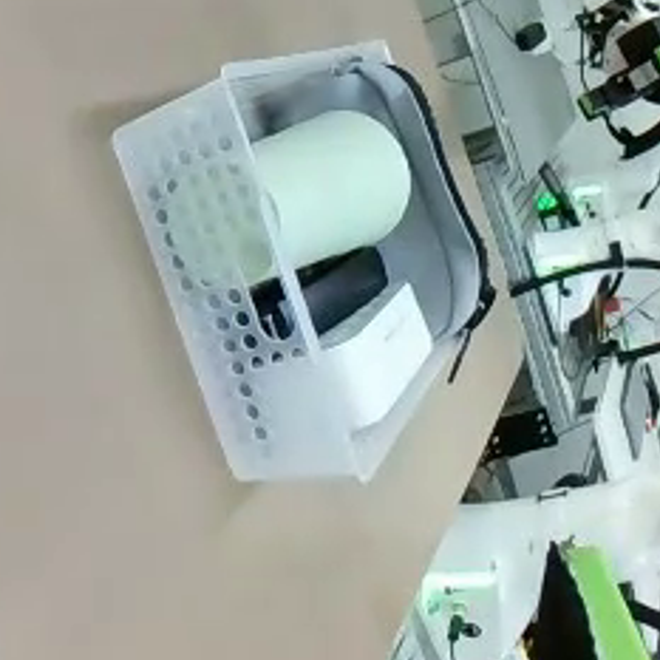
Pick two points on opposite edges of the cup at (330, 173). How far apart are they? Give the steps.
Physical size ≈ 7.6 cm
Endpoints: (313, 119), (355, 248)
Size in the image = sqrt((355 - 313)^2 + (248 - 119)^2) = 136 px
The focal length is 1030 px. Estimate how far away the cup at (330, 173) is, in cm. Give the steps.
Distance from the camera = focal length * physical size / size in the image = 1030 * 7.6 / 136 = 57.6 cm
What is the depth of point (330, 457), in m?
0.505
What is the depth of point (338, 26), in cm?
84.3
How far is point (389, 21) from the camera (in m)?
0.988
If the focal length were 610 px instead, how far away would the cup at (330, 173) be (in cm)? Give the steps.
Distance from the camera = focal length * physical size / size in the image = 610 * 7.6 / 136 = 34.1 cm
